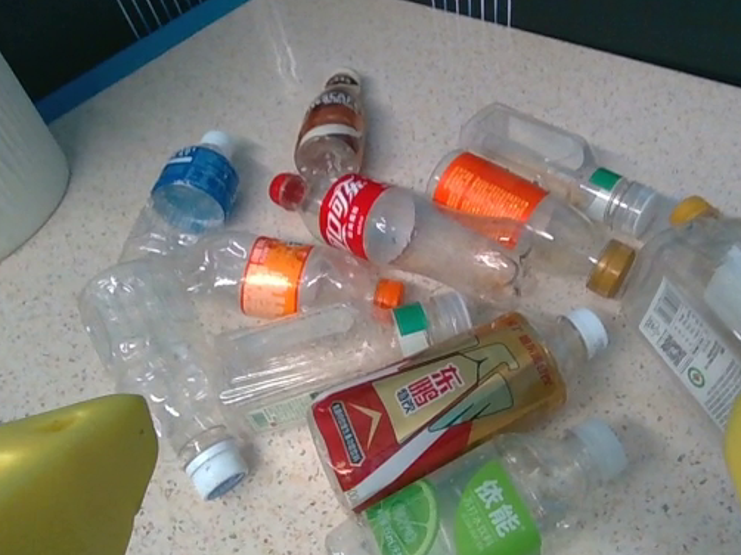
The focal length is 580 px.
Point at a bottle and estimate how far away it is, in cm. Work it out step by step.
Location: (507, 498)
Edge pixels: (337, 527), (608, 480)
Size in pixels = √((608 - 337)² + (527 - 480)²) = 275 px
Physical size ≈ 14.8 cm
Distance from the camera = focal length × physical size / size in pixels = 580 × 14.8 / 275 = 31.2 cm
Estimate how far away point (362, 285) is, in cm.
41.1
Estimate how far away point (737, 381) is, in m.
0.313
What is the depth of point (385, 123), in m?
0.588
